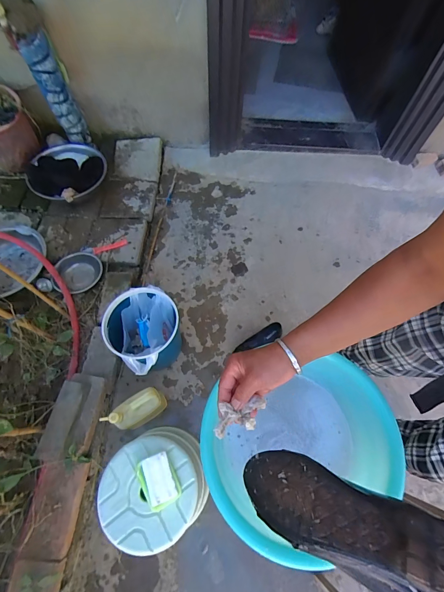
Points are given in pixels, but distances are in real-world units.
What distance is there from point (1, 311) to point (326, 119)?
1.85m

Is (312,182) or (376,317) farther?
(312,182)

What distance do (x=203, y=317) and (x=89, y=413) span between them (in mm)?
527

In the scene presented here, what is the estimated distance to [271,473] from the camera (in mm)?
329

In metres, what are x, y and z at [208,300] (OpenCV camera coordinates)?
(-0.058, 0.019, 1.230)

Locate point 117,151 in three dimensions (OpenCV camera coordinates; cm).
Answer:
(-54.7, -75.4, 150.3)

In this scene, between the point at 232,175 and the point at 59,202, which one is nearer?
the point at 59,202

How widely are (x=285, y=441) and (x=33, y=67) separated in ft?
5.19

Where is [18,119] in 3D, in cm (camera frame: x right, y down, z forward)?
(-86.8, -75.3, 122.7)

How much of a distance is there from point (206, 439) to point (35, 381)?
82.0 cm

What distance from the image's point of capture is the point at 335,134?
1602 mm

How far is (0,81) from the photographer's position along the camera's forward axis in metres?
1.33

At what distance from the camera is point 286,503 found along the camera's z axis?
0.30 meters

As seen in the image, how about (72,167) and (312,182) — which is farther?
(312,182)

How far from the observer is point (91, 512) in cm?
90.8

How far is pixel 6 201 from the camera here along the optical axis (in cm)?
136.8

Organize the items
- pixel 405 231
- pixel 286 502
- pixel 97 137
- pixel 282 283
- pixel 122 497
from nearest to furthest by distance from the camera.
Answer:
1. pixel 286 502
2. pixel 122 497
3. pixel 282 283
4. pixel 405 231
5. pixel 97 137

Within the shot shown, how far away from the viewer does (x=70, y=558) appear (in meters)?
0.84

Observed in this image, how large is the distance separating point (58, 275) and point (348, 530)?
119.5 centimetres

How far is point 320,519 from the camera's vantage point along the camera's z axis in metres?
0.28

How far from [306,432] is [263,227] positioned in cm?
101.1

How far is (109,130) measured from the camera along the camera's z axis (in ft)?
4.87

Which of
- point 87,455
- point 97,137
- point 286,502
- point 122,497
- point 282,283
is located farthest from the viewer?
point 97,137
